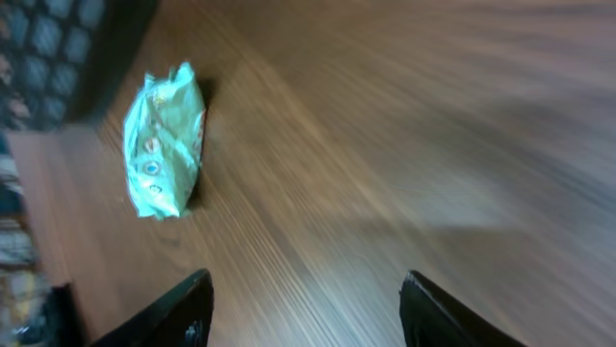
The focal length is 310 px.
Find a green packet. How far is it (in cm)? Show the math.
Location: (166, 117)
Opposite edges: (157, 217), (167, 79)
Apparent size = √((167 − 157)² + (217 − 79)²) = 138 px
Actual size ≈ 10.5 cm
Depth = focal length × actual size ÷ apparent size = 310 × 10.5 ÷ 138 = 23.6 cm
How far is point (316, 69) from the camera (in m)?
0.21
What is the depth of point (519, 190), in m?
0.14
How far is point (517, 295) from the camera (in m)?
0.14
